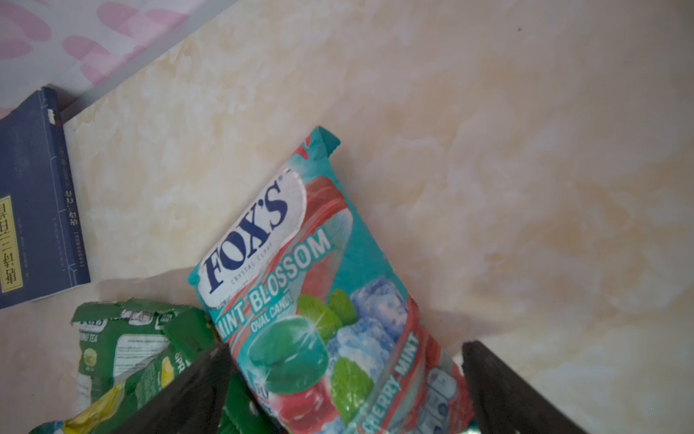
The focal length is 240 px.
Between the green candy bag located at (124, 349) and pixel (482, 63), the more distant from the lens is the green candy bag located at (124, 349).
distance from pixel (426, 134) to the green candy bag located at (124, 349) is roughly 240 millimeters
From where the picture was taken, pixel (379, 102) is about 130 millimeters away.
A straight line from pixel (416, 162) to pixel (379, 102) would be 37 millimeters long.
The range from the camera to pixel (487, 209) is 114 millimeters.
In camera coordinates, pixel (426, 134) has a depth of 122 millimeters.
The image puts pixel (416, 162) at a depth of 124 millimeters.
